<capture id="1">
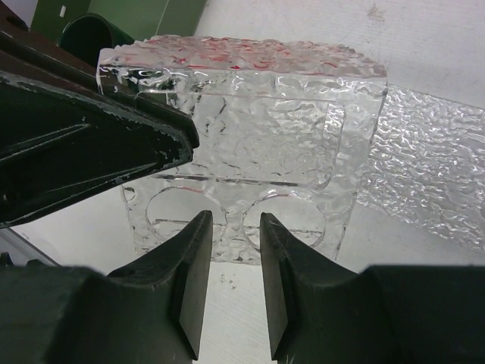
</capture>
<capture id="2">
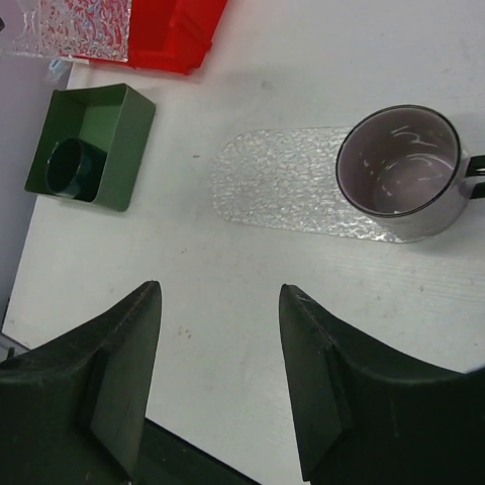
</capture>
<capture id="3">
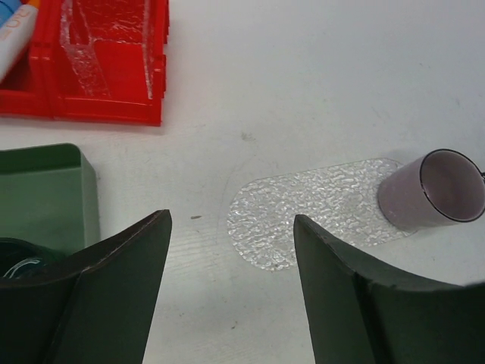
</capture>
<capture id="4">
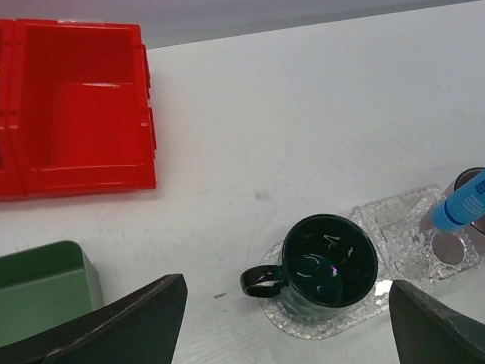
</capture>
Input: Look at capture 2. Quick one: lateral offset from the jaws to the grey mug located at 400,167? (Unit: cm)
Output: Right by 16.2 centimetres.
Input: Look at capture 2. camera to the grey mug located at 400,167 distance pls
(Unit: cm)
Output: About 36.2 centimetres.
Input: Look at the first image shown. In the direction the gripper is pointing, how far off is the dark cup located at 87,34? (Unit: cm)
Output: About 27.2 centimetres.
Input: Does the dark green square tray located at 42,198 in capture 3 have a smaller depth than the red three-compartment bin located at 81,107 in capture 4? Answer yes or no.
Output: Yes.
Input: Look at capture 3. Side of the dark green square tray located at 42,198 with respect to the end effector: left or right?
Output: Left.
